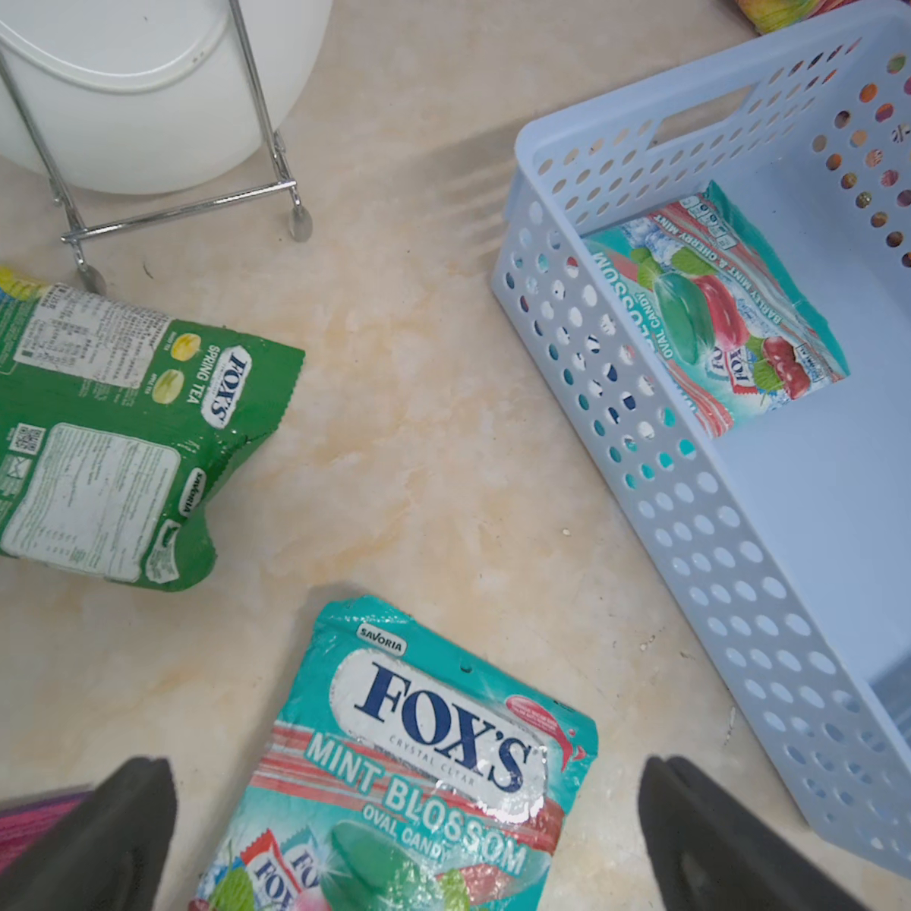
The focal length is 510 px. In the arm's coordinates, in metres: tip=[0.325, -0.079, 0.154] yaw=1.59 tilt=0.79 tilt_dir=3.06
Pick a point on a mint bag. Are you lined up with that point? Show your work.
Mint bag: at (418, 797)
Going straight down, the gripper lands at: (362, 708)
Error right in the picture ≈ 0.023 m
Error up in the picture ≈ -0.031 m
Picture right, in the arm's axes = (cos(yaw), sin(yaw)) = (cos(1.59), sin(1.59)) = (-0.019, 1.000)
Picture up, in the arm's axes = (-sin(yaw), cos(yaw)) = (-1.000, -0.019)
Move = error right × picture right + error up × picture up = 0.023 × (-0.019, 1.000) + (-0.031) × (-1.000, -0.019) = (0.031, 0.024) m
Target = tip + move = (0.325, -0.079) + (0.031, 0.024) = (0.356, -0.055) m
Length of the move = √(0.031² + 0.024²) = 0.039 m
Lined up (within 0.02 m)? 0.039 ≥ 0.02, so no
